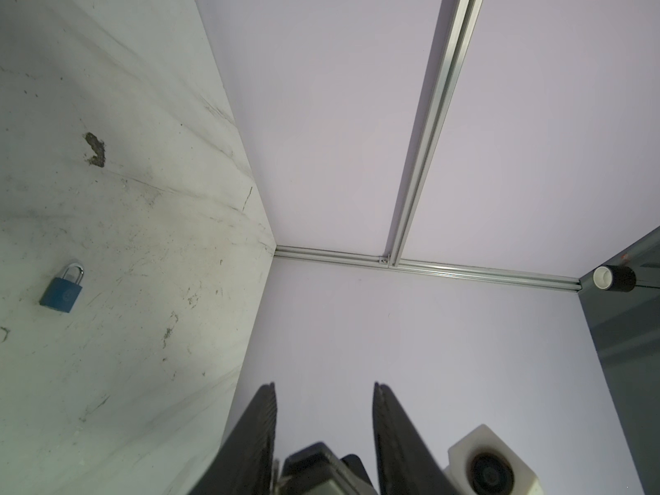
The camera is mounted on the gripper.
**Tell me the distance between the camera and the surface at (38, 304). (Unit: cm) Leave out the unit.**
24.1

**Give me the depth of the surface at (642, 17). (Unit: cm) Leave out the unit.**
35.6

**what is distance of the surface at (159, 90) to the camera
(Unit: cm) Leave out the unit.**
35.1

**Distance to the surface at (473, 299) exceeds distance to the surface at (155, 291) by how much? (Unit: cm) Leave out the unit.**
46.4

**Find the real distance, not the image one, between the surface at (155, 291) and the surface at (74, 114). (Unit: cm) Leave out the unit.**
21.4

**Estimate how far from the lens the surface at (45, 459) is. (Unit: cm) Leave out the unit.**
26.0

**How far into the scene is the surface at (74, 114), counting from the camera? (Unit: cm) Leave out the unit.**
25.3

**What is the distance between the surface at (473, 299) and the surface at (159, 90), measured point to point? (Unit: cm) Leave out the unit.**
88.2

